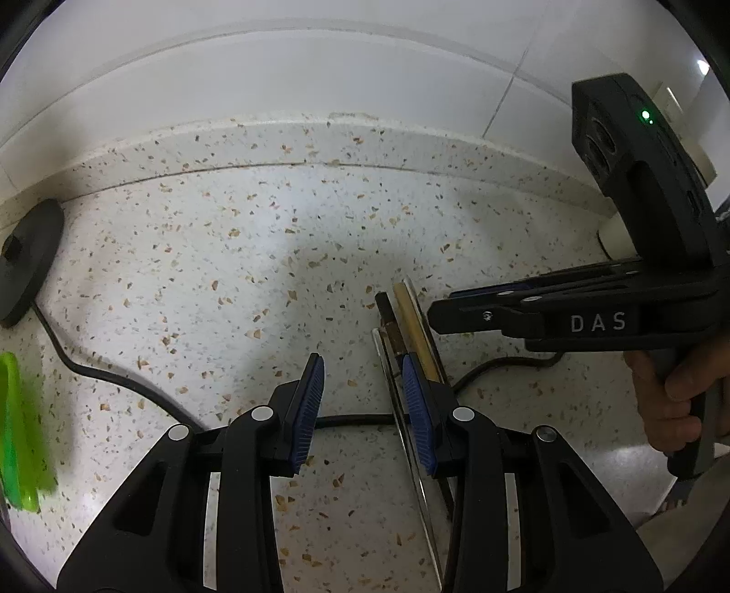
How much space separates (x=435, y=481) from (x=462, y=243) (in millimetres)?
181

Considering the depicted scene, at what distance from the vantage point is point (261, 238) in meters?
0.193

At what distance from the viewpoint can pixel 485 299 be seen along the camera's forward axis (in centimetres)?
12.7

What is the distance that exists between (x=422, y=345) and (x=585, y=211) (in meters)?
0.365

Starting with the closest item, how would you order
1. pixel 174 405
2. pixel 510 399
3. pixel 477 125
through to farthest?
1. pixel 174 405
2. pixel 510 399
3. pixel 477 125

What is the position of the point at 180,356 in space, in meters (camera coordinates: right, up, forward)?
(-0.112, -0.037, 0.147)

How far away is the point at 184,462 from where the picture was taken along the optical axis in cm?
5.4

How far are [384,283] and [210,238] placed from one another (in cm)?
13.4

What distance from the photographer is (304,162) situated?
232 millimetres

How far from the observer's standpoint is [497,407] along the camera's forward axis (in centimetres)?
16.6

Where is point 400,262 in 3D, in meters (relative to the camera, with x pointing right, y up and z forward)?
(0.029, 0.025, 0.203)

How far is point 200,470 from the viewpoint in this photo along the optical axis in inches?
2.40

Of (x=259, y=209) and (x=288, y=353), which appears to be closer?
(x=288, y=353)

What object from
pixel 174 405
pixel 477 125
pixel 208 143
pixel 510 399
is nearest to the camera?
pixel 174 405

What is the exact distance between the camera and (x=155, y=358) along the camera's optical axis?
5.62 inches

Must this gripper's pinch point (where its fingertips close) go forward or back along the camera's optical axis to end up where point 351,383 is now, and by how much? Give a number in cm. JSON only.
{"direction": "forward", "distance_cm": 2.9}

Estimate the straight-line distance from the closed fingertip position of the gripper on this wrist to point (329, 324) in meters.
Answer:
0.051

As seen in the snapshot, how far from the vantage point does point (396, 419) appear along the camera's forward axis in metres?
0.152

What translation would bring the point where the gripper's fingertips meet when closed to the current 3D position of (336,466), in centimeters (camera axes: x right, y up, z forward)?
(-1.3, -6.0, 0.6)

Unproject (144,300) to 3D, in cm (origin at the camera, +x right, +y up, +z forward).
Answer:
(-15.3, -0.3, 15.6)

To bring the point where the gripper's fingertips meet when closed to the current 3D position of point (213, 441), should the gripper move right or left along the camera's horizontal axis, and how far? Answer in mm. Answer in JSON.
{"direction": "left", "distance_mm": 44}

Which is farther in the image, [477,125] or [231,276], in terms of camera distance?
[477,125]

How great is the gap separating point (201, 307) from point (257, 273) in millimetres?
45

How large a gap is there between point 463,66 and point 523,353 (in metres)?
0.236

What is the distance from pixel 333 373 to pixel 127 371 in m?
0.141

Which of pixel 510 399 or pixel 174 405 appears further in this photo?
pixel 510 399

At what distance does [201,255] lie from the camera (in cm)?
17.9
